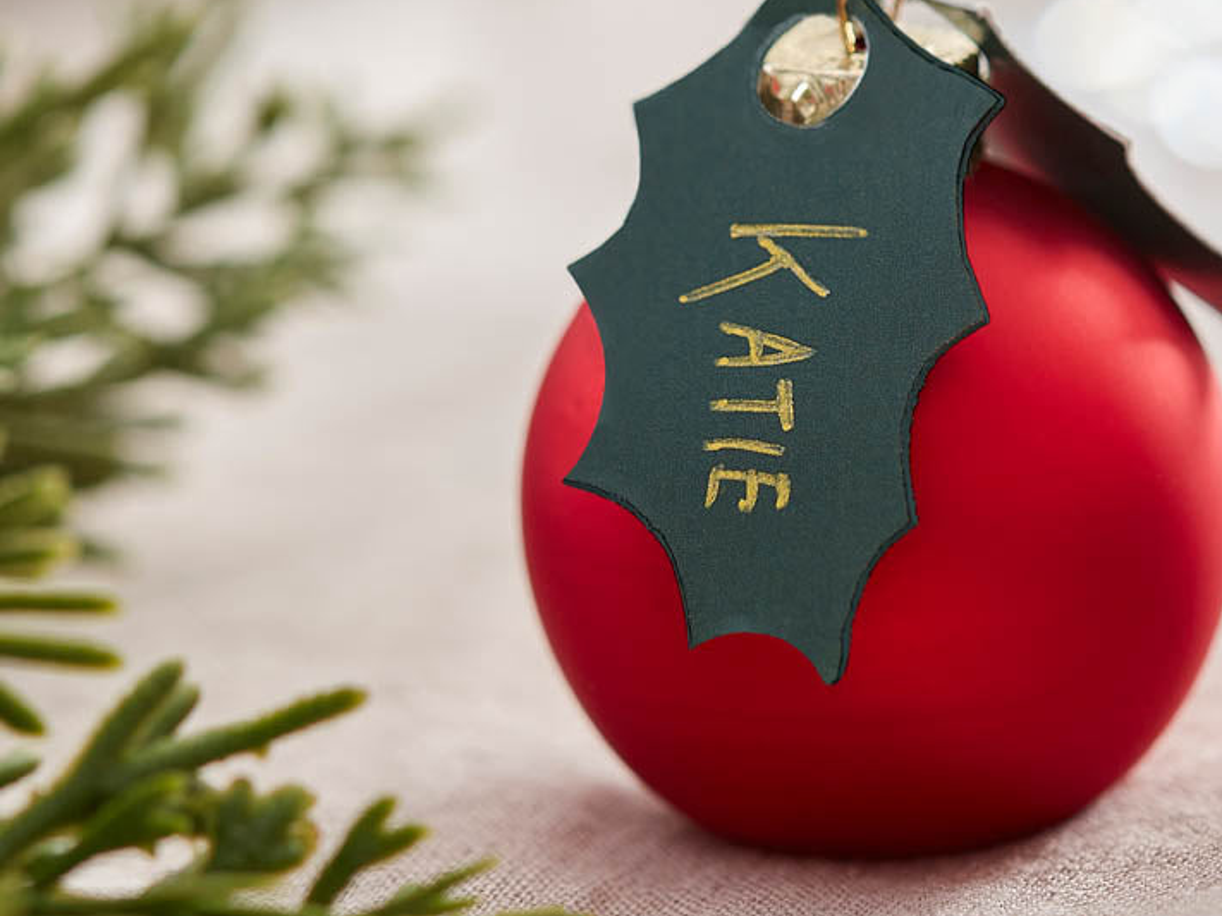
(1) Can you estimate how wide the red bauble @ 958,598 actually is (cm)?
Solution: 5.8 cm, roughly.
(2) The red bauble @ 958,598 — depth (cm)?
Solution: I'd estimate 25.6 cm.
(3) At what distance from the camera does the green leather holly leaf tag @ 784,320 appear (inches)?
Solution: It's roughly 10.2 in from the lens.
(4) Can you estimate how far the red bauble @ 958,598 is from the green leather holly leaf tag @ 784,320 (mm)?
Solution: That's roughly 27 mm.
